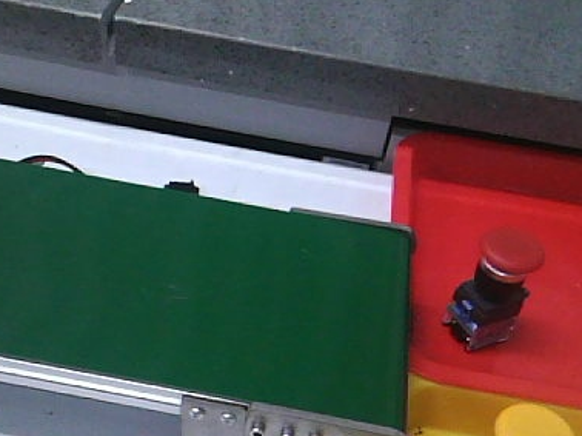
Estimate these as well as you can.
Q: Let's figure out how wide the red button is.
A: 0.035 m
